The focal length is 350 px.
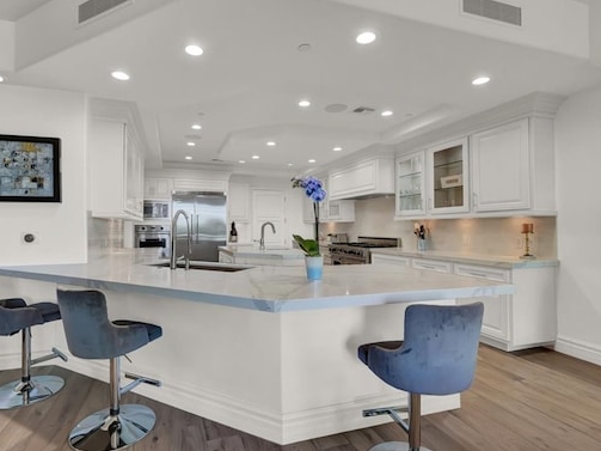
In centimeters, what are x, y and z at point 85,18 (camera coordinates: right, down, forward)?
(-132, -127, 206)

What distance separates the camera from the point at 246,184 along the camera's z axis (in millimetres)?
7599

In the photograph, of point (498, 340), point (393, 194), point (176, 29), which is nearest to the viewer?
point (176, 29)

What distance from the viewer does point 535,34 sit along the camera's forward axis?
2.45m

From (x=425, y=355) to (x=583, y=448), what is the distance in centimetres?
128

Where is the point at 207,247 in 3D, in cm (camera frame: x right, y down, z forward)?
(-176, 40, 648)

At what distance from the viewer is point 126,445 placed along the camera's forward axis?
1812 mm

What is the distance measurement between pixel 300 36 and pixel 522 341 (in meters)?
3.31

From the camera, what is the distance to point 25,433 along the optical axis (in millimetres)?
1886

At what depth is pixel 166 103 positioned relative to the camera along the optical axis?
3.21 metres

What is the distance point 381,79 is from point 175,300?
2.28 meters

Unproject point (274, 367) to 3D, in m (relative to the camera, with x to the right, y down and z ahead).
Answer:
(-0.15, 0.77, 1.93)

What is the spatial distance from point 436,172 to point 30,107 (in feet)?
14.4

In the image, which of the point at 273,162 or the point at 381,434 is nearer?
the point at 381,434

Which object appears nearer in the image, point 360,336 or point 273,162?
point 360,336

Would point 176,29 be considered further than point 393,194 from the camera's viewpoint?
No

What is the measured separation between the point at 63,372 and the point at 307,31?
3071 mm

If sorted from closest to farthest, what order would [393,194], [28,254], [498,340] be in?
[28,254]
[498,340]
[393,194]

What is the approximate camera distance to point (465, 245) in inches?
182

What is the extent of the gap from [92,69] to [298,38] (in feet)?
5.05

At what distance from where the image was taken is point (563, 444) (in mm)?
2063

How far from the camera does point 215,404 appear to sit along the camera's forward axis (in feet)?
6.84

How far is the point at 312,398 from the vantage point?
6.55 feet
